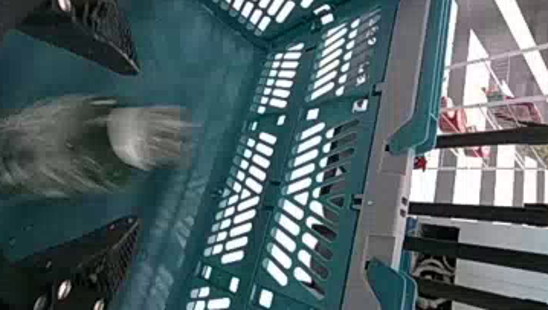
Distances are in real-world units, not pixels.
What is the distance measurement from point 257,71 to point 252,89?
2.9cm

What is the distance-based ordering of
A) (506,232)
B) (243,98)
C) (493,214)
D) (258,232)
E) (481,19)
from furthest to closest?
1. (481,19)
2. (506,232)
3. (493,214)
4. (243,98)
5. (258,232)

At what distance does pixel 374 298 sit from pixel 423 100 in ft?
0.46

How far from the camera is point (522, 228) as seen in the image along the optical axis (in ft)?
5.21

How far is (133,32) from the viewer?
0.34 meters

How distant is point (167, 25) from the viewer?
0.36 metres

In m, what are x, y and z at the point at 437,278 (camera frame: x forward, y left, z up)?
(1.787, -0.861, -0.653)

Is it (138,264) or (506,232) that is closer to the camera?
(138,264)

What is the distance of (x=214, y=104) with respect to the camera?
401 mm

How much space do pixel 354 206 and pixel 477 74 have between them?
335.4 centimetres

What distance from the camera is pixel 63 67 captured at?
11.73 inches

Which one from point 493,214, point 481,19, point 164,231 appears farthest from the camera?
point 481,19

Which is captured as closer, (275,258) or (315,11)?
(275,258)

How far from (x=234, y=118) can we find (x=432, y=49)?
24.1cm

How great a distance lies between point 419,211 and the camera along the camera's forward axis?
4.825 ft

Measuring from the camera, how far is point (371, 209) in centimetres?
23.0

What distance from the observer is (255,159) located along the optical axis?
0.36 meters

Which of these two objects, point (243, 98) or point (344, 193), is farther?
point (243, 98)

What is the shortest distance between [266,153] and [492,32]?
409.1 cm

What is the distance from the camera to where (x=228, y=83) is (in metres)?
0.42

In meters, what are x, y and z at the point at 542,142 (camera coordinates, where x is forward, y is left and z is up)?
(1.223, -0.977, 0.045)

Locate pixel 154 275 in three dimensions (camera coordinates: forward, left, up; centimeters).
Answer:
(34.3, 12.4, -12.5)

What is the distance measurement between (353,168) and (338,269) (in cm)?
7.5
